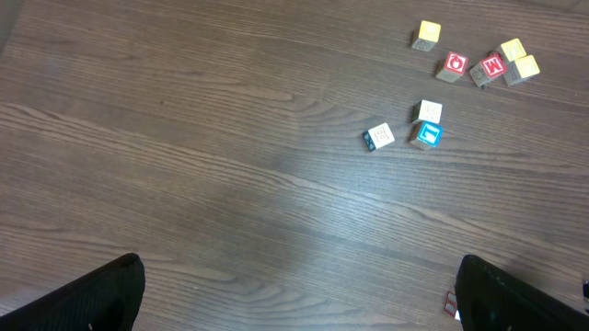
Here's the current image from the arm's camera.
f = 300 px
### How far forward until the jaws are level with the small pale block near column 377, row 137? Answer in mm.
331mm

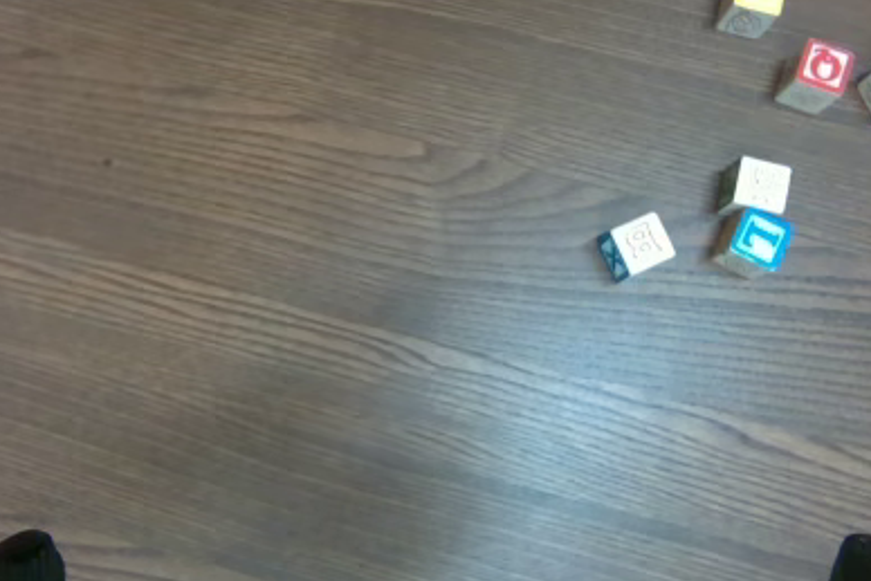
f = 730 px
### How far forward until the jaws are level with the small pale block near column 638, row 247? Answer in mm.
331mm

